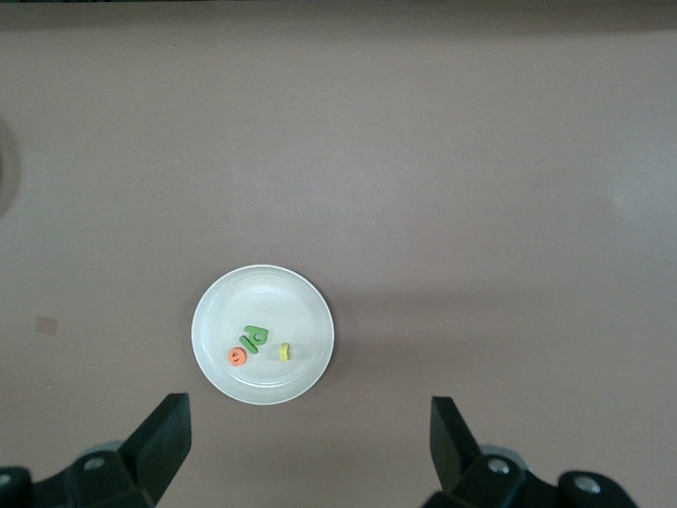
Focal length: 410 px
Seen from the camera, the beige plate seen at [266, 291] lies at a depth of 0.584 m.
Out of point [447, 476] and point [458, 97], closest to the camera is point [447, 476].
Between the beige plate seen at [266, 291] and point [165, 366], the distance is 0.187 m.
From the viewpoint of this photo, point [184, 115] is 0.576 m away.
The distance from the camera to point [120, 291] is 0.591 m.
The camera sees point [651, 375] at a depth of 0.589 m.
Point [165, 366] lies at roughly 0.597 m from the camera.
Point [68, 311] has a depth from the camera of 0.593 m.
